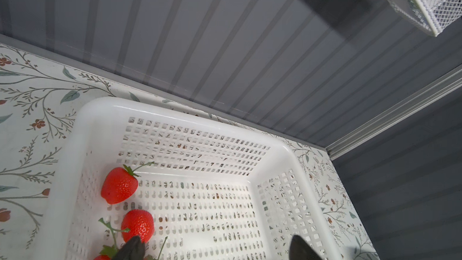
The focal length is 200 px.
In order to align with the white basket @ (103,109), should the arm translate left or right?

left

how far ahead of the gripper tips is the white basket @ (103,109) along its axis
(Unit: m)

0.142

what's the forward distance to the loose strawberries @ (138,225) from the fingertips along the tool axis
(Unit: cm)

9.9

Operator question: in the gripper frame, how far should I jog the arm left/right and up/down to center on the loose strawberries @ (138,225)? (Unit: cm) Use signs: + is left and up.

[8.9, -10.7]

